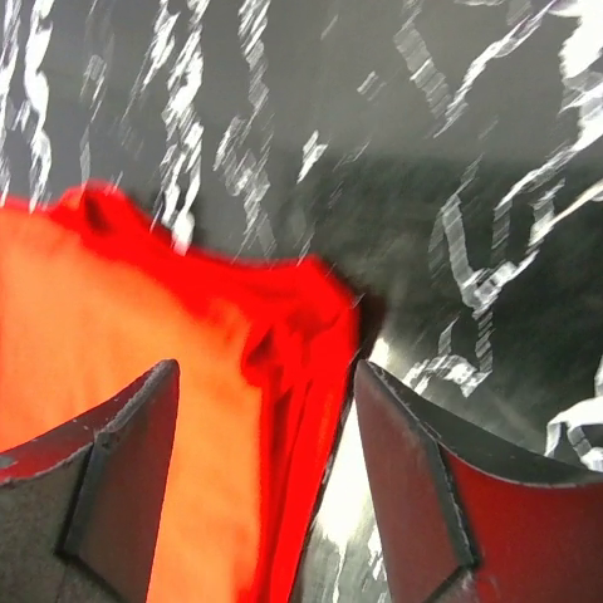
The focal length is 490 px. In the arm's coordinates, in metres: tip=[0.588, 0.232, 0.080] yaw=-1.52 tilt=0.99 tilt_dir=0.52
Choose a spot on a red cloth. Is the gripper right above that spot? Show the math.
Red cloth: pixel (86, 298)
Spot straight below the gripper: (341, 353)
Error right in the picture ≈ -0.135 m
Error up in the picture ≈ 0.022 m
Picture right, in the arm's axes = (cos(yaw), sin(yaw)) = (cos(-1.52), sin(-1.52)) = (0.051, -0.999)
Picture up, in the arm's axes = (-sin(yaw), cos(yaw)) = (0.999, 0.051)
Move = error right × picture right + error up × picture up = -0.135 × (0.051, -0.999) + 0.022 × (0.999, 0.051) = (0.015, 0.136) m
Goal = tip + move = (0.588, 0.232) + (0.015, 0.136) = (0.603, 0.368) m
Distance to move = √(0.015² + 0.136²) = 0.137 m
Lined up (within 0.02 m)? 0.137 ≥ 0.02, so no
